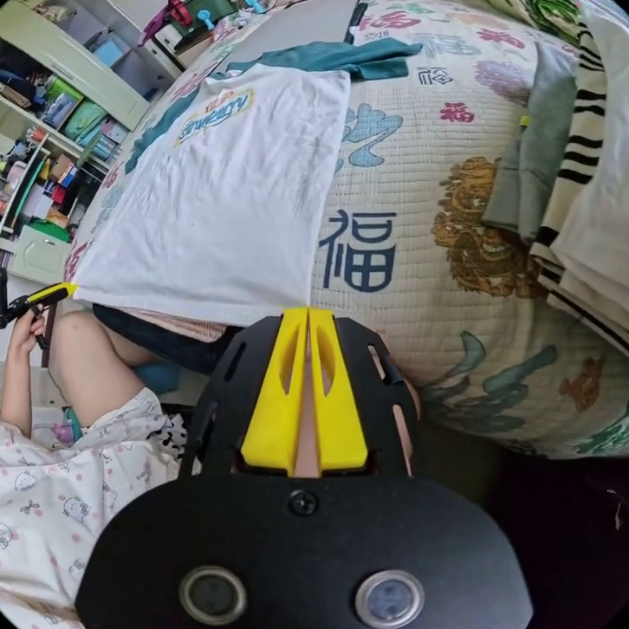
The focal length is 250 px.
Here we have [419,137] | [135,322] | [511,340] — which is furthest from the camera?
[135,322]

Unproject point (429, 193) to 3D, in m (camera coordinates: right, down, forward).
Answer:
(0.185, -0.192, 0.345)

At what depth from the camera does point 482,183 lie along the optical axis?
315mm

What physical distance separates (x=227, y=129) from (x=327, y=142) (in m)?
0.336

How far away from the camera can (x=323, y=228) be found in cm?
39.1

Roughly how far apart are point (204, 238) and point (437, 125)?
52.2 centimetres

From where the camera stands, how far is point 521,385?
0.270 metres

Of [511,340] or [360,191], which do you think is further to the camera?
[360,191]

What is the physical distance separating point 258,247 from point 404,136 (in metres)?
0.347

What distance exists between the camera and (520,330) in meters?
0.273

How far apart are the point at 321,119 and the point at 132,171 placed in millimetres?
922

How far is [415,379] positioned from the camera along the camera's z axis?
1.107 feet

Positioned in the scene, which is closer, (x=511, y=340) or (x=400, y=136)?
(x=511, y=340)

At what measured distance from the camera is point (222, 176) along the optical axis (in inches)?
19.41

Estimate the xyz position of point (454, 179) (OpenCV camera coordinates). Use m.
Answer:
(0.231, -0.220, 0.334)

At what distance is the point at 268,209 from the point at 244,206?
5.8 cm

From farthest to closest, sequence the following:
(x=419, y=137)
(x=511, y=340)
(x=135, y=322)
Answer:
1. (x=135, y=322)
2. (x=419, y=137)
3. (x=511, y=340)

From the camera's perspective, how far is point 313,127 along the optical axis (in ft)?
1.434

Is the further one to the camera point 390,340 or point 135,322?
point 135,322

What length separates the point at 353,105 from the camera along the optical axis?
433 mm

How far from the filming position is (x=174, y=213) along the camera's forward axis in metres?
0.534

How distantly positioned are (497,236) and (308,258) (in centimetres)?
29.6

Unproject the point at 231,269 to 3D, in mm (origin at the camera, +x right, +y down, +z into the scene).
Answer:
(-150, -83, 429)
